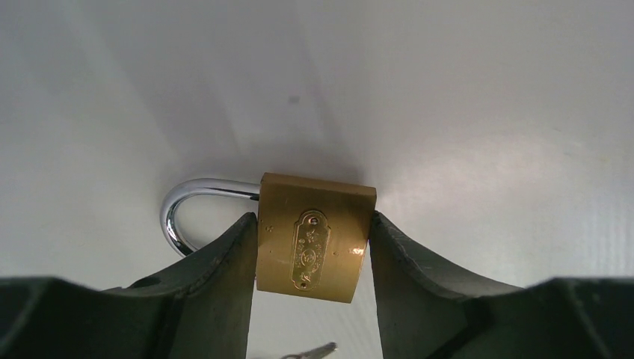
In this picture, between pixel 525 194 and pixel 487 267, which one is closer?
pixel 525 194

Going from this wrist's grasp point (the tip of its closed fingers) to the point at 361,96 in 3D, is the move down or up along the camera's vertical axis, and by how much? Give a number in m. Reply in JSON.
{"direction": "up", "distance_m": 0.052}

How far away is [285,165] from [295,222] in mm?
26

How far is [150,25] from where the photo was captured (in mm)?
119

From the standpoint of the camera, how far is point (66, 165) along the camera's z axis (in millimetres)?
149

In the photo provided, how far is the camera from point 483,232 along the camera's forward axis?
0.529 ft

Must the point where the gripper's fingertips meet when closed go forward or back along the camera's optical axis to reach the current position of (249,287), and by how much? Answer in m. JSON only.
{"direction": "back", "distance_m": 0.029}

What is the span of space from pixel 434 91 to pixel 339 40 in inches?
1.68

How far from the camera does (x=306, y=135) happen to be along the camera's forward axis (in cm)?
13.8

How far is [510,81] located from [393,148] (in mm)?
52

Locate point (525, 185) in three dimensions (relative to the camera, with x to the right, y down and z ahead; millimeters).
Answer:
(95, 2, 147)

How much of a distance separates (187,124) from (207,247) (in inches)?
2.48

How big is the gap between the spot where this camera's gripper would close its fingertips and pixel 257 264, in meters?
0.03

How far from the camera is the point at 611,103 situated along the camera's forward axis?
12.8cm

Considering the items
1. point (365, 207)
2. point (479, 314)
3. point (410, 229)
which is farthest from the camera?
point (410, 229)

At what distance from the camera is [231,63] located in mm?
125

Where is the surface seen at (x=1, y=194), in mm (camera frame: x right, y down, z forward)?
(-157, 7, 158)

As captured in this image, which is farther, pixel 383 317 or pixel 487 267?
pixel 487 267

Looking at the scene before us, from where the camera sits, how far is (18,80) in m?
0.13

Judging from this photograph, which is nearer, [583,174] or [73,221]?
[583,174]

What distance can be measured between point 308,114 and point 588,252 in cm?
16.1

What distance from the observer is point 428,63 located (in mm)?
123

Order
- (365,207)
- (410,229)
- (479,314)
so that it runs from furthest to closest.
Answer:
(410,229), (365,207), (479,314)

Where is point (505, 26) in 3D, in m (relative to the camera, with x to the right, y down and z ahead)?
(0.068, -0.056, 0.116)

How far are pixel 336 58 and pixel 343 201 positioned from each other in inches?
2.27

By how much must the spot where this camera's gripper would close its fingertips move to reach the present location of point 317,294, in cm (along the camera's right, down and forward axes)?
(0.1, 3.8, 0.8)

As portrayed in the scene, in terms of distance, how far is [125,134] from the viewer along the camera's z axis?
0.14 meters
